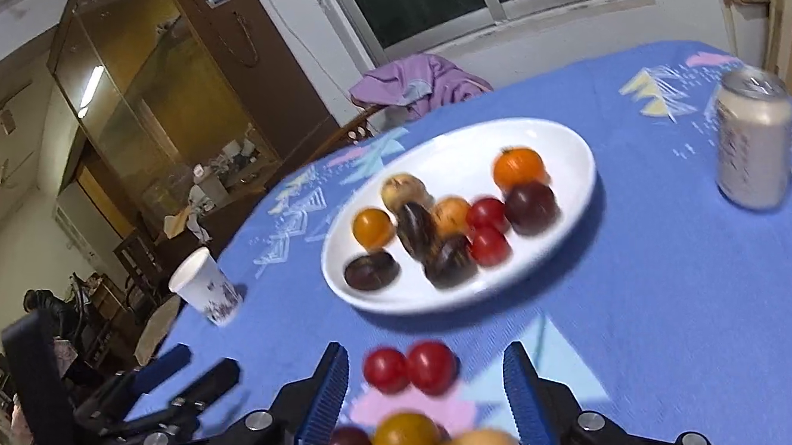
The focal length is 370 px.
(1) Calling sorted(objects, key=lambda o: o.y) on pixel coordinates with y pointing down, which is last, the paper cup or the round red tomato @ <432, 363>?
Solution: the round red tomato
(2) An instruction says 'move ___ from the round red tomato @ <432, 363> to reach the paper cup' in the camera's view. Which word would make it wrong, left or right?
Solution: right
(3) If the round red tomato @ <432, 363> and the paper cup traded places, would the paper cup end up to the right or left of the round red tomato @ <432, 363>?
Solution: right
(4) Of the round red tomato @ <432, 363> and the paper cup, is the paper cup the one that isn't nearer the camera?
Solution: yes
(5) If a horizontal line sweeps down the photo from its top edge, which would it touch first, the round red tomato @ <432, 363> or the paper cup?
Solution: the paper cup
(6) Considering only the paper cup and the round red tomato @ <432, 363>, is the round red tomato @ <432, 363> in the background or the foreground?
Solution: the foreground
